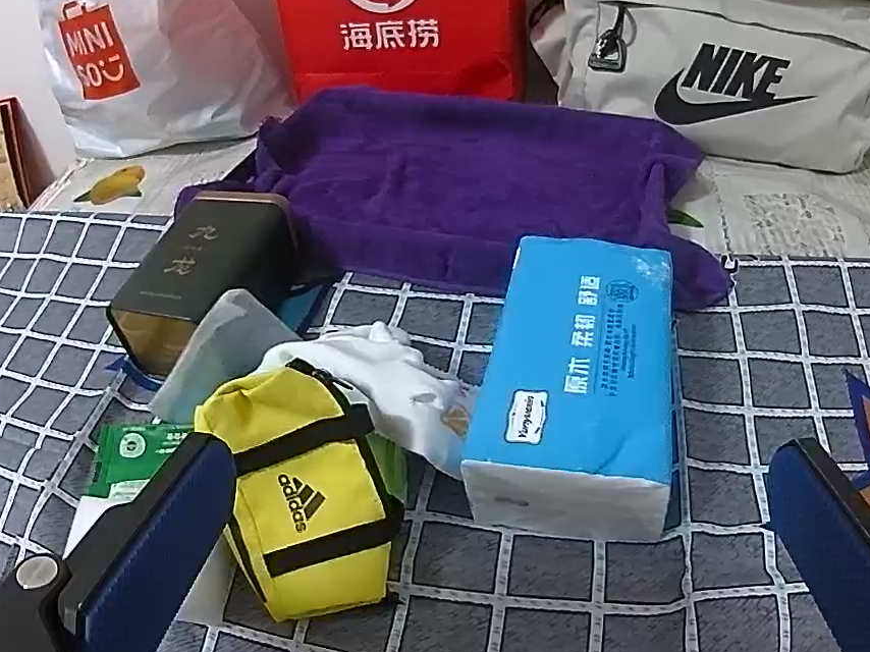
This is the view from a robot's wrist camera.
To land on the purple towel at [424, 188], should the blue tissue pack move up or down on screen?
up

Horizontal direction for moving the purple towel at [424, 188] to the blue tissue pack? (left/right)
right

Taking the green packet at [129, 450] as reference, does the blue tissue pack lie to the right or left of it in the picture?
right

